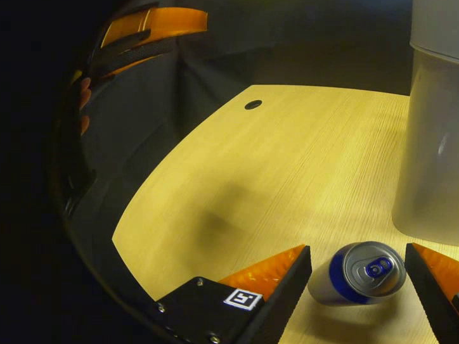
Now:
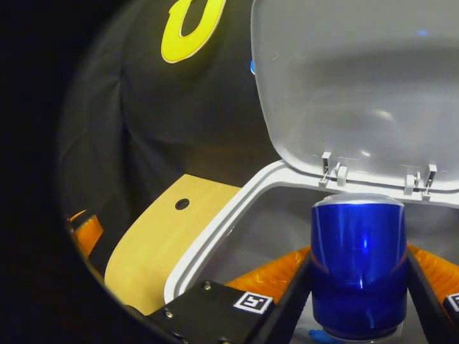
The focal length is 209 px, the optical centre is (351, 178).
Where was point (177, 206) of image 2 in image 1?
[247, 107]
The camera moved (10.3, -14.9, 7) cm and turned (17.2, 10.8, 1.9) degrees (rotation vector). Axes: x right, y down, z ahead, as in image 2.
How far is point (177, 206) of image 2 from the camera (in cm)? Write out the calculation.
Same point in image 1: (247, 107)
Lens distortion: too large to triangulate
Depth by eye ≈ 41.8 cm
